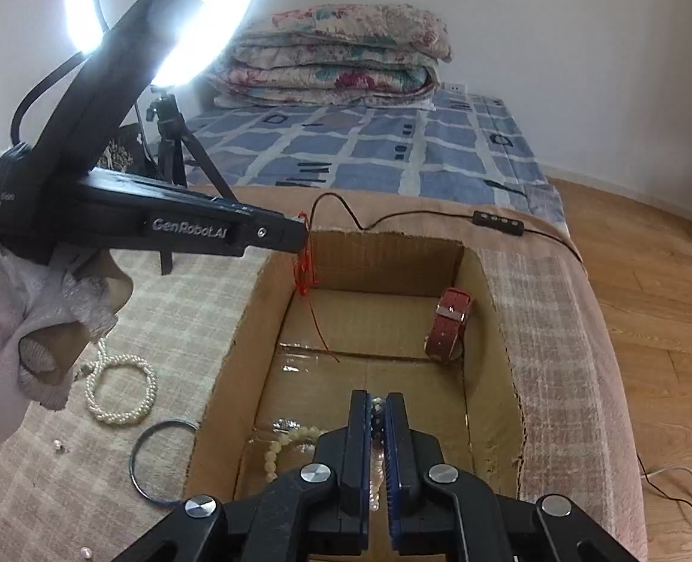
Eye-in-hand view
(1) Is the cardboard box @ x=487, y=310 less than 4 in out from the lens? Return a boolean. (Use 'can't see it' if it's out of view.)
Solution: false
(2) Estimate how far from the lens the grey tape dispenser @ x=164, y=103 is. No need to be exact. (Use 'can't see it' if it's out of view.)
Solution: can't see it
